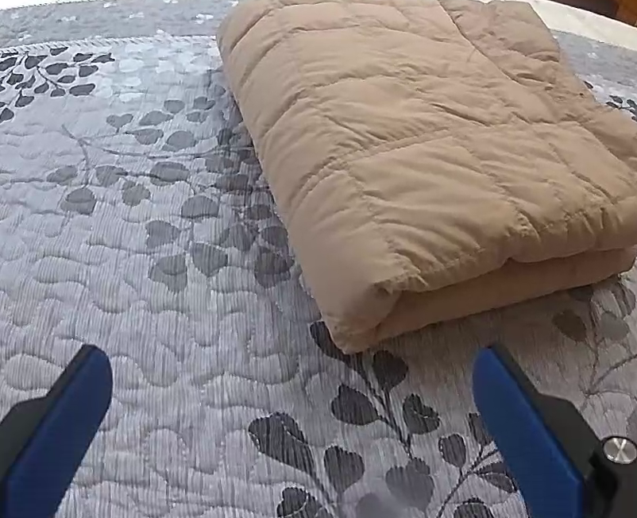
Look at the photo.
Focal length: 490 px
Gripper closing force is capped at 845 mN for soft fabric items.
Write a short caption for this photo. Gripper facing a folded quilted bundle
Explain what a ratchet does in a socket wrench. It lets the handle swing back freely while turning the fastener in only one direction.
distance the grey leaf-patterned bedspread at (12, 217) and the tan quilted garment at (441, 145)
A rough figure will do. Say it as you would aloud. eleven inches
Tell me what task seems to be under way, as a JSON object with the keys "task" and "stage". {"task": "handling or folding a quilted textile", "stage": "textile is folded and the gripper is not holding it"}
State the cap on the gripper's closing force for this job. 845 mN
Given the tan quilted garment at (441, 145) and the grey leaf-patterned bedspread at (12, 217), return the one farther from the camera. the grey leaf-patterned bedspread
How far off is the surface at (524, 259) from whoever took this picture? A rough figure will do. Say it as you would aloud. eight inches
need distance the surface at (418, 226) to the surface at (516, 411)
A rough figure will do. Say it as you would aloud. five inches
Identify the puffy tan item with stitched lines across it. It is a folded quilted textile, possibly a padded jacket or a blanket.
